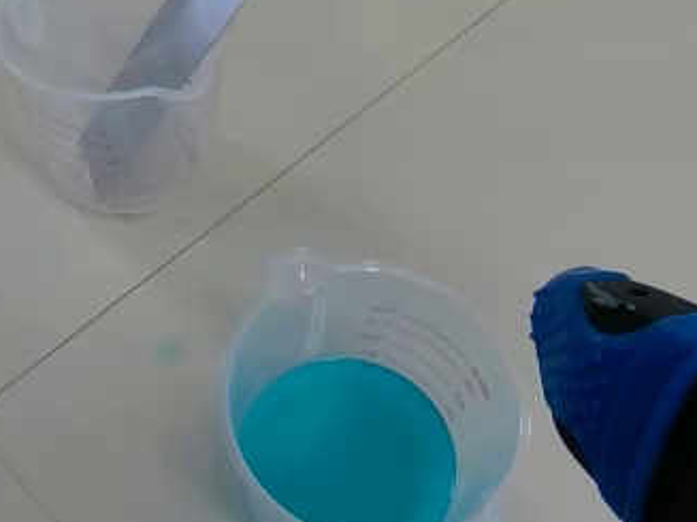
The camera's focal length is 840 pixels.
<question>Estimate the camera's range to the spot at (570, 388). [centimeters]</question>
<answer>approximately 11.0 cm</answer>
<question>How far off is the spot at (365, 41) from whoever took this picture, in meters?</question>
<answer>approximately 0.460 m</answer>
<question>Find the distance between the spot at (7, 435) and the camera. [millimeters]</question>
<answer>approximately 323 mm</answer>
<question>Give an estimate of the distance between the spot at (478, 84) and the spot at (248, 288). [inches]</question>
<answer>approximately 6.9 in</answer>
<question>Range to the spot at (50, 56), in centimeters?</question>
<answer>approximately 35.4 cm</answer>
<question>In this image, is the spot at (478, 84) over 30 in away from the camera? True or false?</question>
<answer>false</answer>
